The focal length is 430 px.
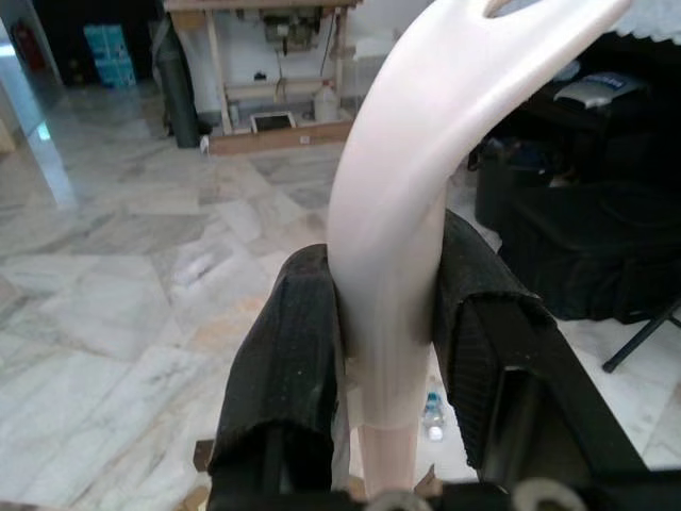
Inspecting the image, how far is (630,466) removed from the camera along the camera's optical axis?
52 millimetres

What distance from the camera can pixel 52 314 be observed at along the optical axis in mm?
1230

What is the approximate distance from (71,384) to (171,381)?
24.1cm

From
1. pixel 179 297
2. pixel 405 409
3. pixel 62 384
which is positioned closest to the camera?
pixel 405 409

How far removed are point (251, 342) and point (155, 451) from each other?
0.986m

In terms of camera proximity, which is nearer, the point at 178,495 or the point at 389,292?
the point at 389,292

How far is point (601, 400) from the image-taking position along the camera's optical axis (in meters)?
0.061

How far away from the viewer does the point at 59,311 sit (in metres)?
1.242

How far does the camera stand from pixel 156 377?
1035 millimetres

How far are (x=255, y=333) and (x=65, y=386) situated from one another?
119.3 centimetres

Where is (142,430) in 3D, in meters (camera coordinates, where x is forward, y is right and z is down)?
(0.922, -0.430, 0.390)

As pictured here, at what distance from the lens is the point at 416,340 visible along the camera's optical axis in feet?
0.270

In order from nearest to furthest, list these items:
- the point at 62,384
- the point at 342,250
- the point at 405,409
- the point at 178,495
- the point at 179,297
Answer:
the point at 342,250 < the point at 405,409 < the point at 178,495 < the point at 62,384 < the point at 179,297

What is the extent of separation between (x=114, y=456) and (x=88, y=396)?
0.614ft

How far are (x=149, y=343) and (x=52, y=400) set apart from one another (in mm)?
238

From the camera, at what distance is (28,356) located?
1.102m

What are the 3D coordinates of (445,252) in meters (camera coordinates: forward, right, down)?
(0.078, 0.019, 0.000)

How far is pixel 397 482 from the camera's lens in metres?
0.119

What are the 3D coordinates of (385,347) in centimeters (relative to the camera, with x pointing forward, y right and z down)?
(8.0, 0.8, 1.8)

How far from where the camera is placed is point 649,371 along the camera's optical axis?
1000 mm

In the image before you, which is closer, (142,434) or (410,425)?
(410,425)

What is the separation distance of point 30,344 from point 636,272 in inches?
62.18

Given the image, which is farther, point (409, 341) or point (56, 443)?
point (56, 443)
